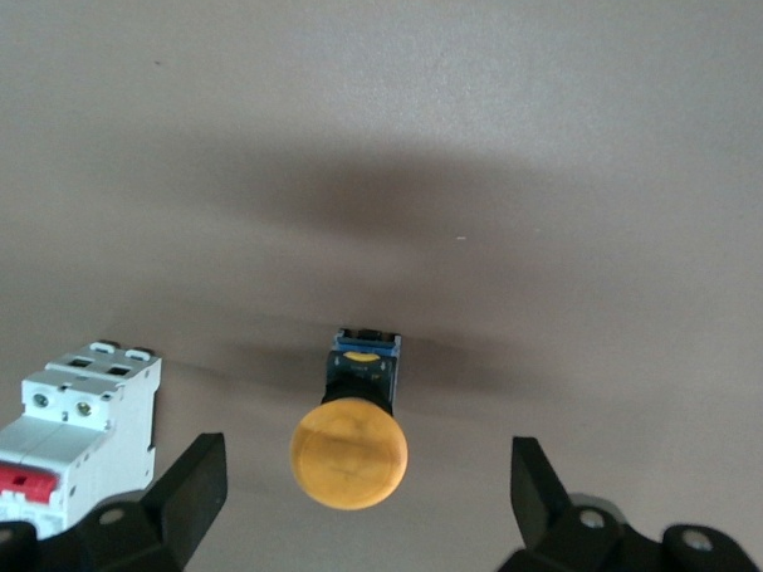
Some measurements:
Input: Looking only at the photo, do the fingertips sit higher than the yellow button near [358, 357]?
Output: no
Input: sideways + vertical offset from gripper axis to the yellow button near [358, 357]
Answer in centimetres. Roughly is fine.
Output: 1 left, 2 up
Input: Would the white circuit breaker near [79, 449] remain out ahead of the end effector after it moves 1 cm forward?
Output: yes
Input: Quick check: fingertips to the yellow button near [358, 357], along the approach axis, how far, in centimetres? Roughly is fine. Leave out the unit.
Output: 3
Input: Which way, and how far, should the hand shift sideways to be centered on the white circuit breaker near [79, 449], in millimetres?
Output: 116 left
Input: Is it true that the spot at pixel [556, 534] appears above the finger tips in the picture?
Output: no
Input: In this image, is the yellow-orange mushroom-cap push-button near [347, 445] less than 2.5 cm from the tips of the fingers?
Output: yes
